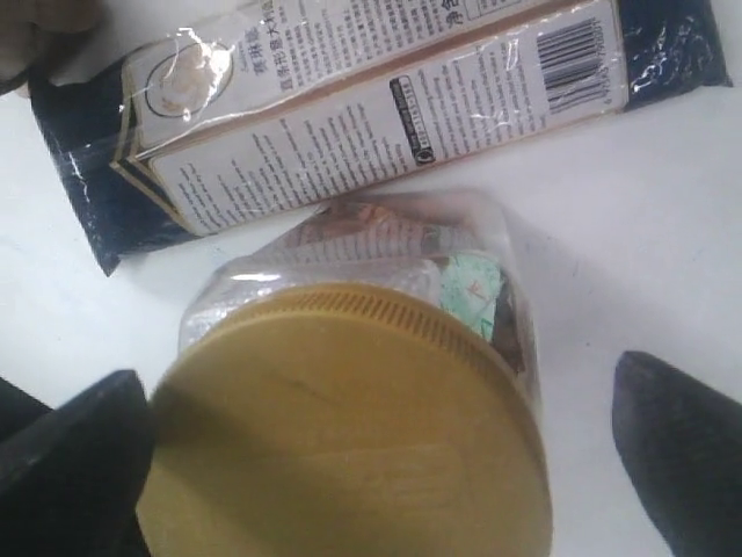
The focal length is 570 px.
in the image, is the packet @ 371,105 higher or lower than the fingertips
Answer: higher
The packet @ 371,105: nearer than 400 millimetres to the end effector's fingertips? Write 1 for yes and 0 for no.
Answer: 1
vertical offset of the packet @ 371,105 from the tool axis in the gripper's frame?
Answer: up by 49 millimetres
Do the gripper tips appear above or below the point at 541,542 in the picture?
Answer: above
